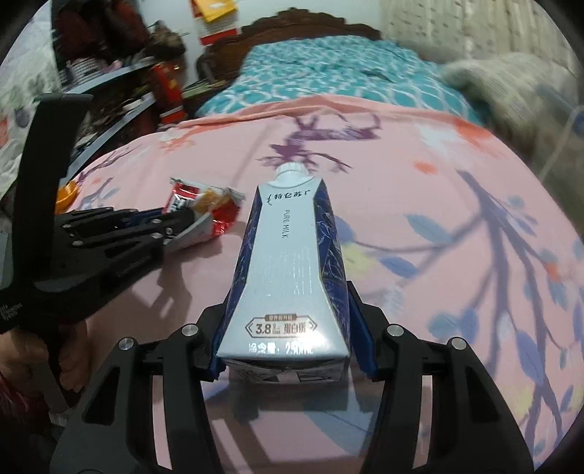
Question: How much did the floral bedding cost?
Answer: I can't tell from the photo.

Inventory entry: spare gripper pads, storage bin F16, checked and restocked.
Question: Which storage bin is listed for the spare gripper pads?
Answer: The spare gripper pads are listed in storage bin F16.

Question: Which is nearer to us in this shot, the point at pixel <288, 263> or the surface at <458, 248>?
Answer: The point at pixel <288, 263>.

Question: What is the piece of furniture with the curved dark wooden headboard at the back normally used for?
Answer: It is a bed, which is normally used for sleeping or resting.

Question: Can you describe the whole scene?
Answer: A black two-fingered gripper is over a bed with pale pink bedding printed with blue and purple flowers and branches. A shiny container with a white cap is between its fingers, and a crumpled red and white wrapper lies nearby. A dark wooden headboard and a teal and white patterned fabric are at the back, with a cluttered area to the left.

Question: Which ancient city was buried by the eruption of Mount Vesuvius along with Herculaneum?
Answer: Pompeii was buried along with Herculaneum when Vesuvius erupted in AD 79.

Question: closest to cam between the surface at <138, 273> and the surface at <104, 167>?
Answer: The surface at <138, 273>.

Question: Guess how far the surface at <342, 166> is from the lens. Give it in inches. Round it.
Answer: 10 in.

